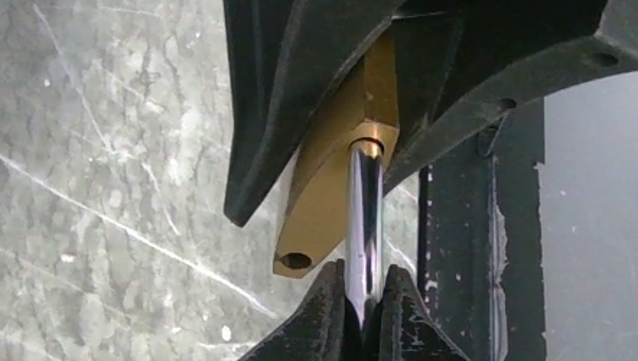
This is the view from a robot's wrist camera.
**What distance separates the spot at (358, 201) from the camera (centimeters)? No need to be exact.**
Around 13cm.

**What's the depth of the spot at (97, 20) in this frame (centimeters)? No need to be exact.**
Around 39cm.

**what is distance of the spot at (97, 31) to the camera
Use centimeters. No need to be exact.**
Around 39cm.

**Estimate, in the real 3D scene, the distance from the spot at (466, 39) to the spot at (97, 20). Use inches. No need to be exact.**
Around 11in.

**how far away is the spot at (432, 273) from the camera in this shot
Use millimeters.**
Around 447mm.

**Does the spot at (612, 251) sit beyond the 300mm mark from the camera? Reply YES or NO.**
YES.

